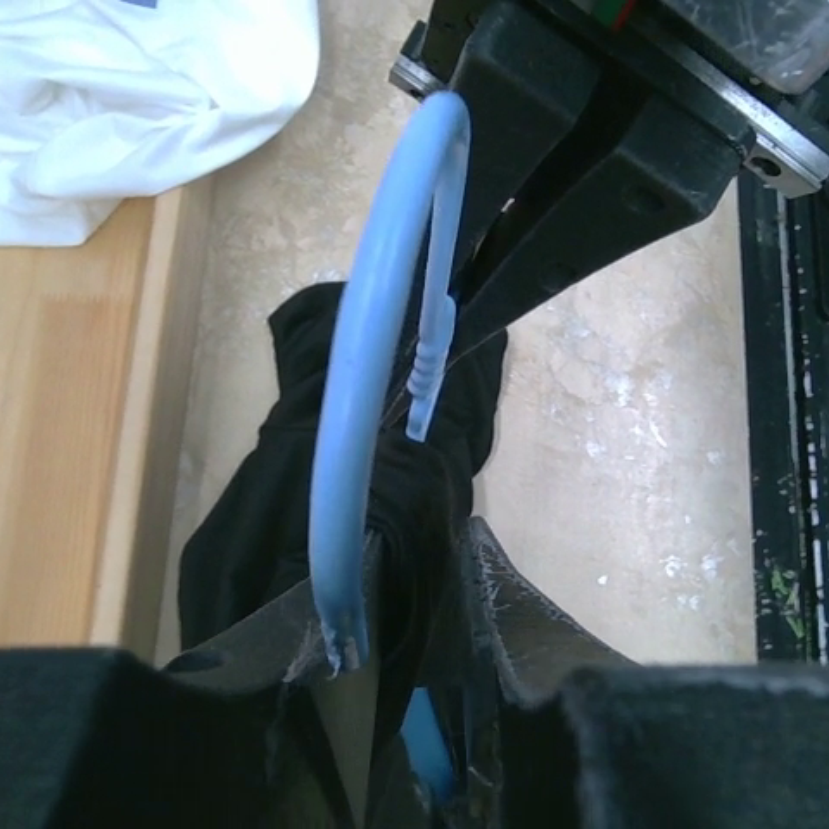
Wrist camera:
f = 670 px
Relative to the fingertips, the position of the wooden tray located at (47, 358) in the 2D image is higher.
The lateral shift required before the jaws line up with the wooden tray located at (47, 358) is 246 mm to the left.
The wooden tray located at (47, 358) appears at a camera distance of 412 mm.
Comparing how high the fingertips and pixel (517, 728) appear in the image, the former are higher.
